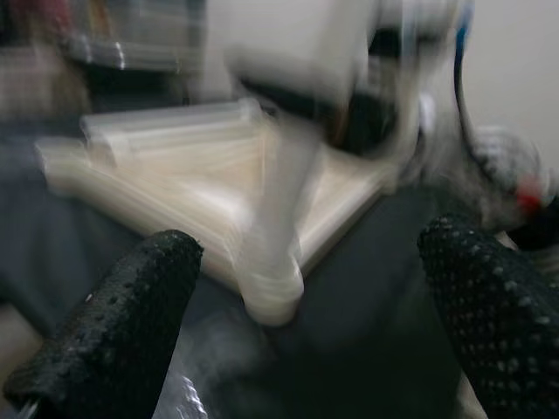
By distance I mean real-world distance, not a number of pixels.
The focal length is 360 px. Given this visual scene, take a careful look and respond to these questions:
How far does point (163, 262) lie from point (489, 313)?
0.069 meters

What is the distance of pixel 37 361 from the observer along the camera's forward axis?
2.15 inches

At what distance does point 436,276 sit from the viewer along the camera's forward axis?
3.55 inches

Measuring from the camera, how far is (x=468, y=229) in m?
0.085

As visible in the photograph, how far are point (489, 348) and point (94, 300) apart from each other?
76mm

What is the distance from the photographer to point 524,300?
0.205 ft

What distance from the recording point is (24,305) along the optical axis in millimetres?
348

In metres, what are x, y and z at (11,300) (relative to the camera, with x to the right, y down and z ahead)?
(-0.270, 0.090, 0.353)

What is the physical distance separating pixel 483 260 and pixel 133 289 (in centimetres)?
7.1

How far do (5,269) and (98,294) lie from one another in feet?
1.383

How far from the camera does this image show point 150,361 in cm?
6.9

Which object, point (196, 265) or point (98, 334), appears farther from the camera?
point (196, 265)

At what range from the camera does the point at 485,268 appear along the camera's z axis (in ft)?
0.240

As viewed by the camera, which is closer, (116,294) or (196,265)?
(116,294)

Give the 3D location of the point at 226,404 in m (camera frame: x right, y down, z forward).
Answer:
(-0.045, 0.158, 0.287)

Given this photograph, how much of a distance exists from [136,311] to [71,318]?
1.1 cm

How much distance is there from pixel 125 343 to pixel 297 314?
342mm

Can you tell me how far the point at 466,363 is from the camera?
0.079 metres

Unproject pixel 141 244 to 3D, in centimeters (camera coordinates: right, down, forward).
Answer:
(-3.4, 0.8, 8.5)

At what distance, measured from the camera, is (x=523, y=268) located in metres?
0.071
